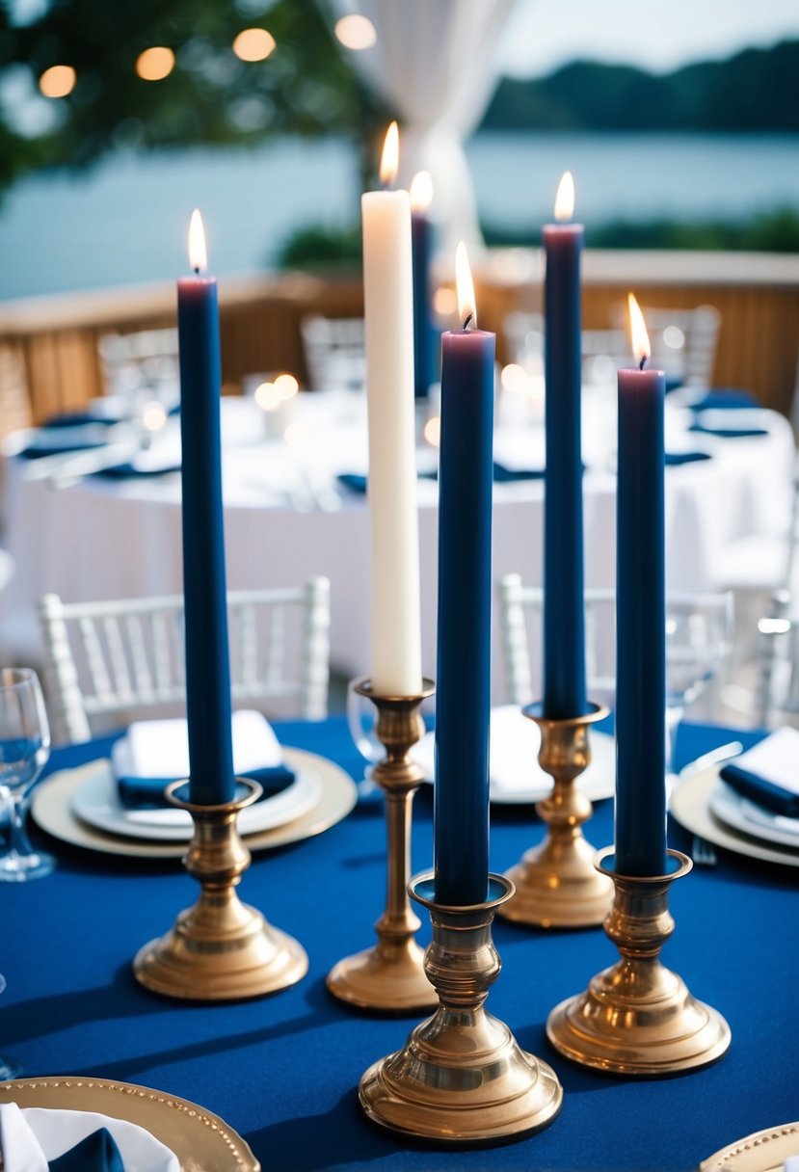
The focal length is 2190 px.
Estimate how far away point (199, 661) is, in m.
1.71
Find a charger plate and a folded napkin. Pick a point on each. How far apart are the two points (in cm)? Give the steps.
Charger plate: pixel (262, 840), depth ≈ 198.6 cm
Folded napkin: pixel (170, 759), depth ≈ 207.8 cm
Offset across the image ≈ 11.5 cm
Depth offset = 207.8 − 198.6 = 9.2 cm
Distance = √(offset across the image² + depth offset²) = √(11.5² + 9.2²) = 14.7 cm
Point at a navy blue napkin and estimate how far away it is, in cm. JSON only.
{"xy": [157, 786], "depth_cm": 201.8}
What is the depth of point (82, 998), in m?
1.74
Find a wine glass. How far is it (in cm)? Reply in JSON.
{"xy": [694, 652], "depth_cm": 215.0}
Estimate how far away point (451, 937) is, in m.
1.52
